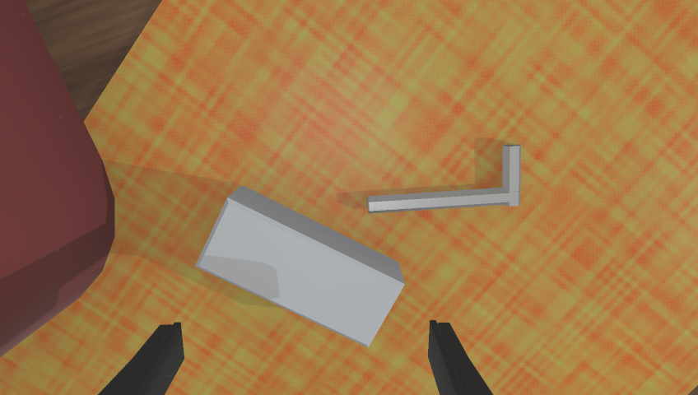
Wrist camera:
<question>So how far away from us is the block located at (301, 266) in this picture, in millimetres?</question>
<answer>About 151 millimetres.</answer>
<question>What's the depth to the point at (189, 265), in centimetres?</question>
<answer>About 17.6 centimetres.</answer>
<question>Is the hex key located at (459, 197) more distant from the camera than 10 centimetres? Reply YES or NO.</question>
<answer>YES.</answer>
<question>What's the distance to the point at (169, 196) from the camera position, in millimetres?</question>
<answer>About 170 millimetres.</answer>
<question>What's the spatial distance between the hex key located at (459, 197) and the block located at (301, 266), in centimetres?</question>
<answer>About 6.1 centimetres.</answer>
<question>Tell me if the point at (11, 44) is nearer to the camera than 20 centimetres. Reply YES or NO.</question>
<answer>YES.</answer>
